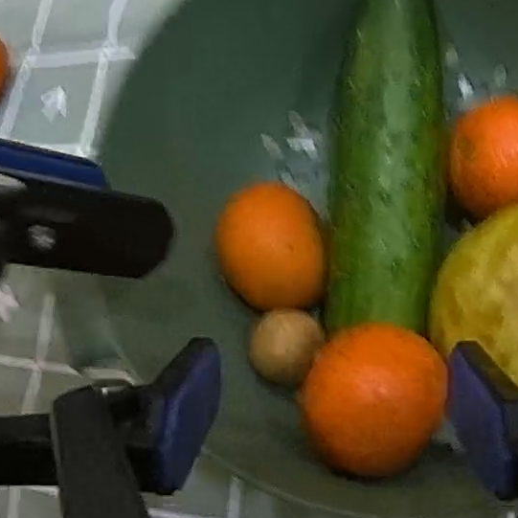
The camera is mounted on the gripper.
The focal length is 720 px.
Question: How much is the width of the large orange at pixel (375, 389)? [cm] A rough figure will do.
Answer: 4

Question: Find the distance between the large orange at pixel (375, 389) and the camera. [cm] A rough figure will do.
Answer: 18

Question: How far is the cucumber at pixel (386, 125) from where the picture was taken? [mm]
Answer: 222

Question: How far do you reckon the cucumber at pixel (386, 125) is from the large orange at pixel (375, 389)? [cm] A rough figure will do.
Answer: 8

